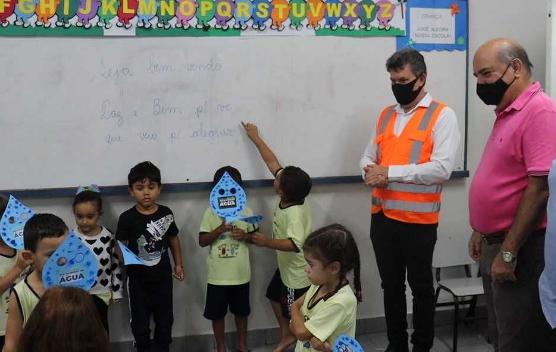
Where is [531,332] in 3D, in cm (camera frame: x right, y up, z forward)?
(92, -57, 192)

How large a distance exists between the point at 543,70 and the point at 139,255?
280 cm

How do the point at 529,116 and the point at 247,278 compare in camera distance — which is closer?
the point at 529,116

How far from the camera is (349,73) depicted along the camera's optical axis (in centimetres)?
318

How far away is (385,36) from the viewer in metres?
3.19

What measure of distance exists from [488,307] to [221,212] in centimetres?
132

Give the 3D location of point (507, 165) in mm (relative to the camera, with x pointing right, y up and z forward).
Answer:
(851, 40, 1958)

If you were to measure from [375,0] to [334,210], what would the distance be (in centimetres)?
129

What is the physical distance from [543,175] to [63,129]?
2356 mm

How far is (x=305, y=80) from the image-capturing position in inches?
123

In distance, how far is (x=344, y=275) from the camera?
1.98 meters

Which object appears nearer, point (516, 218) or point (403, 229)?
point (516, 218)

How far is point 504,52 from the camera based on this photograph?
198 centimetres

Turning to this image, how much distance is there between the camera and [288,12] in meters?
3.04

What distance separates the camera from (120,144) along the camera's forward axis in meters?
2.94

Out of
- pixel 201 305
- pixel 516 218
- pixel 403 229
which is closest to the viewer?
pixel 516 218

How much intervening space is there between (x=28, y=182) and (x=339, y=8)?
201 centimetres

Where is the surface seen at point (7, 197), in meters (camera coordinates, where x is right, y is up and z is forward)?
(-1.41, -0.11, 2.76)

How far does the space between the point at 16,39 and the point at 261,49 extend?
1312 millimetres

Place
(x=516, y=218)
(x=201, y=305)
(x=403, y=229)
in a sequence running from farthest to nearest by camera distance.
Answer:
(x=201, y=305) > (x=403, y=229) > (x=516, y=218)

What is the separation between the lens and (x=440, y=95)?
3320mm

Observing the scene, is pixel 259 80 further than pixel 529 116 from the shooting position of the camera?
Yes

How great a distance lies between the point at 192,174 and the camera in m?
3.04
